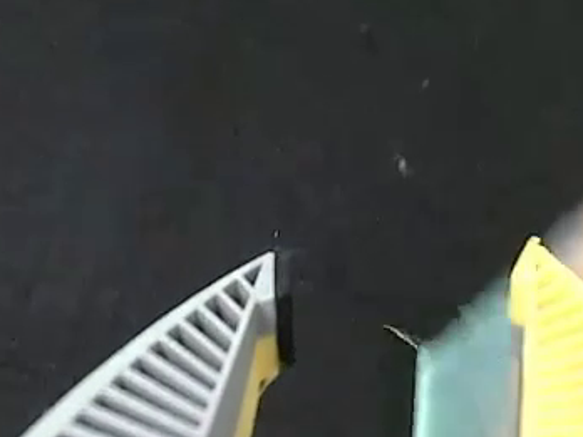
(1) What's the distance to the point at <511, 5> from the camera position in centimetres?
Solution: It's roughly 34.3 centimeters from the lens.
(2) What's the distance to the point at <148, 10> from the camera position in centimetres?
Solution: It's roughly 32.6 centimeters from the lens.
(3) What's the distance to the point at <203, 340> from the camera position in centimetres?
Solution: It's roughly 11.4 centimeters from the lens.
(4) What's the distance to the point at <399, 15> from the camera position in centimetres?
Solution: It's roughly 33.5 centimeters from the lens.
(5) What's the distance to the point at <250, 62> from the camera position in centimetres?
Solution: It's roughly 31.7 centimeters from the lens.
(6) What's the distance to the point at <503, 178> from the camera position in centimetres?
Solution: It's roughly 29.9 centimeters from the lens.
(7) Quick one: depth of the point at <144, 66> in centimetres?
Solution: 31.2 centimeters or so.
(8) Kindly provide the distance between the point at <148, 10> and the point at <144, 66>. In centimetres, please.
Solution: That's roughly 3.0 centimeters.
